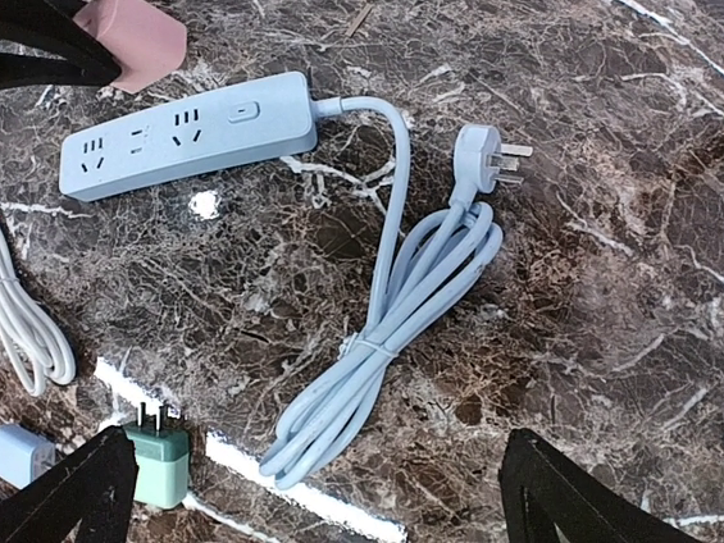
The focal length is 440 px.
Suppose something hits the power strip at [255, 121] on the side next to the pink plug adapter at [144, 37]. Does the power strip at [255, 121] move right or left in the image?
A. left
B. right
B. right

Counting items across the picture from one side, which side, left or right, should you count from for the power strip at [255, 121] to be counted after the pink plug adapter at [144, 37]?
A. right
B. left
B. left

If an editor dragged the two together until they overlapped, respecting occlusion by depth, which of the pink plug adapter at [144, 37] or the power strip at [255, 121] would stay fully visible?
A. the power strip
B. the pink plug adapter
B. the pink plug adapter

Measuring distance in pixels from the image's bottom edge, which of the pink plug adapter at [144, 37] or the power strip at [255, 121] is closer?
A. the power strip
B. the pink plug adapter
A. the power strip

